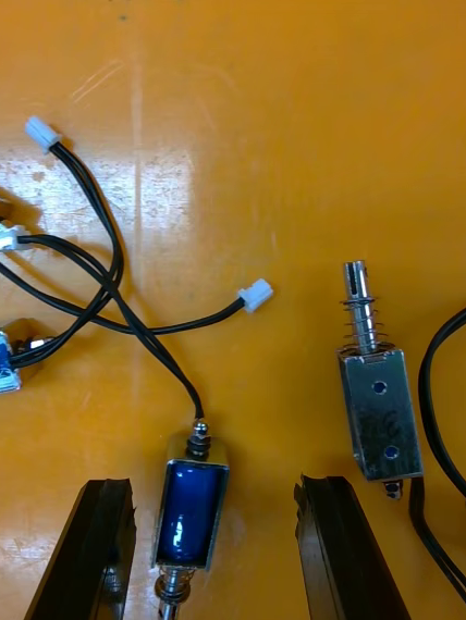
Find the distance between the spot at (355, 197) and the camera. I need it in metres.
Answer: The camera is 0.111 m from the spot at (355, 197).
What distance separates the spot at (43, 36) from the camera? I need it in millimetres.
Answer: Looks like 108 mm.
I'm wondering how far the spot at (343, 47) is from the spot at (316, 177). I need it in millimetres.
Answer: Best guess: 34 mm.
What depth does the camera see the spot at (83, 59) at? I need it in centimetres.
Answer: Looks like 10.9 cm.
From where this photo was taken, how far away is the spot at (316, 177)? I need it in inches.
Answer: It's 4.4 in away.
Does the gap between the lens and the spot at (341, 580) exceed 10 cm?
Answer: No.
